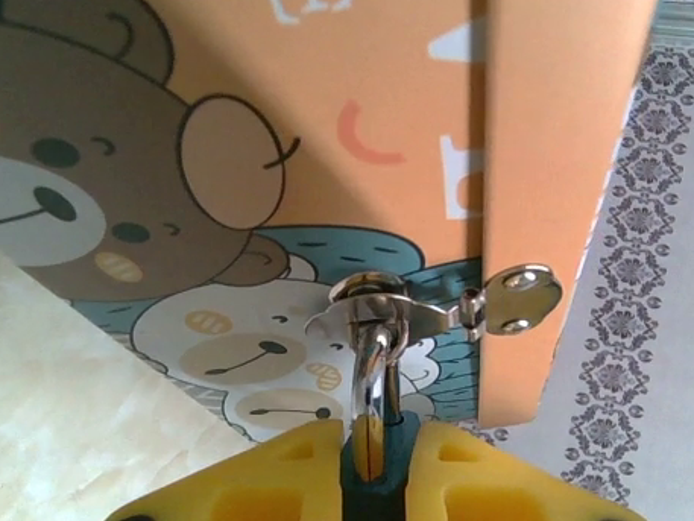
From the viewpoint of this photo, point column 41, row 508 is 16 centimetres away.
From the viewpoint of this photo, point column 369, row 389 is 8 centimetres away.
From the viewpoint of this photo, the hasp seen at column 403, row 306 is 9 centimetres away.
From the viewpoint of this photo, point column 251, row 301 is 9 centimetres away.
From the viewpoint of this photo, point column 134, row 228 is 7 centimetres away.
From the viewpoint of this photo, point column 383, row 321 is 9 centimetres away.
